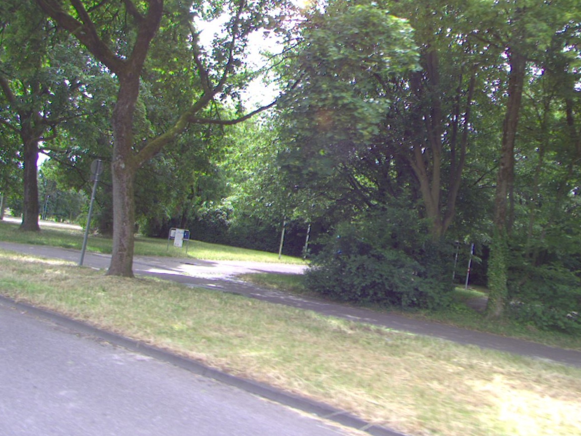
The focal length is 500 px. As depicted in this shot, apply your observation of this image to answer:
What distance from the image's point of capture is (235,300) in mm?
10585

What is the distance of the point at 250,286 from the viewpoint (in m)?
15.6

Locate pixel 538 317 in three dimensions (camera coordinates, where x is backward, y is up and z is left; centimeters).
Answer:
(-1325, -262, -683)

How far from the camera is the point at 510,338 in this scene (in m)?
11.5

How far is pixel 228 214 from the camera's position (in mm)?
56175

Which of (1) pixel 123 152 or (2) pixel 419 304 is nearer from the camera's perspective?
(1) pixel 123 152

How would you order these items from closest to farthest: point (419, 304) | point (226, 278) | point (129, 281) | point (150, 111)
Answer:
1. point (129, 281)
2. point (419, 304)
3. point (226, 278)
4. point (150, 111)

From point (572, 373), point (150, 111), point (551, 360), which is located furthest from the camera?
point (150, 111)

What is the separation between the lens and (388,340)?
821 centimetres

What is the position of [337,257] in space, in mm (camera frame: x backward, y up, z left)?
(-16343, -1264, -1566)

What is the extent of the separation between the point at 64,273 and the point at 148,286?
2.25 metres

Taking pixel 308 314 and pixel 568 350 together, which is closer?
pixel 308 314

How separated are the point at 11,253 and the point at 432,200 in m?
12.2

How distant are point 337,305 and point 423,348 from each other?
17.8 ft

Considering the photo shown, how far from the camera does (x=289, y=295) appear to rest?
569 inches

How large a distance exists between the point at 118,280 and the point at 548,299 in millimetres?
11021

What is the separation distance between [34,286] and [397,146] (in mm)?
10665

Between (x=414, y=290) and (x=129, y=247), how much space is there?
765 centimetres

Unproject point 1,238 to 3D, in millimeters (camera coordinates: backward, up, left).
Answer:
(-20242, -799, 11418)

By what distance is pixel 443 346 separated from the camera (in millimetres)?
8476

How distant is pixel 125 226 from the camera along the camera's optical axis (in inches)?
431

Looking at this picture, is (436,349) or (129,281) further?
(129,281)

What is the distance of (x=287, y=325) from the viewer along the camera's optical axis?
28.0 feet
